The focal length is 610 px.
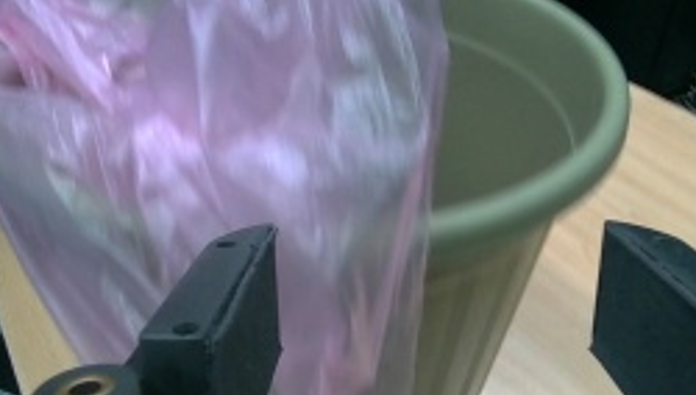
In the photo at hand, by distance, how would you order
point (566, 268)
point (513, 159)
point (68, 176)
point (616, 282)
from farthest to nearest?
1. point (566, 268)
2. point (513, 159)
3. point (68, 176)
4. point (616, 282)

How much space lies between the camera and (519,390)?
330mm

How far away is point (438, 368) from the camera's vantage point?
0.201m

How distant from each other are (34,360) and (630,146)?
1.587 ft

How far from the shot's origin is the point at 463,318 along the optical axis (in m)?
0.183

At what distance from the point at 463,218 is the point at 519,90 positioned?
0.473 feet

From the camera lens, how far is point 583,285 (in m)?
0.393

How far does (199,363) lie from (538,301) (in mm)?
348

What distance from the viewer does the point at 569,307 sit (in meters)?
0.378

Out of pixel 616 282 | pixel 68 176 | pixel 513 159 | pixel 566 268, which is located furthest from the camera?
pixel 566 268

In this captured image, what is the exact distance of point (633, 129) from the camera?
1.799ft

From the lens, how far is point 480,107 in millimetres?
288

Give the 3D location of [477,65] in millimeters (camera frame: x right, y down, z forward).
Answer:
(62, -62, 286)

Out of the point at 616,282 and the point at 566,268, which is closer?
the point at 616,282

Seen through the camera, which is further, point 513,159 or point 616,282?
point 513,159

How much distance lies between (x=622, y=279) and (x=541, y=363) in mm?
282

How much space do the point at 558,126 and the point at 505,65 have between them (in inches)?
1.89

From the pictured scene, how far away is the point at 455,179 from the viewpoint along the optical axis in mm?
308

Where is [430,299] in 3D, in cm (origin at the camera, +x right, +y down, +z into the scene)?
(2.3, 2.9, 16.8)

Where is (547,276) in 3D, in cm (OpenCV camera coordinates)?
(13.4, 5.3, 39.8)

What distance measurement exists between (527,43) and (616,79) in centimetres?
6.7

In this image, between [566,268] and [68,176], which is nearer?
[68,176]

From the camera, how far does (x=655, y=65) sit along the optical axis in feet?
5.440
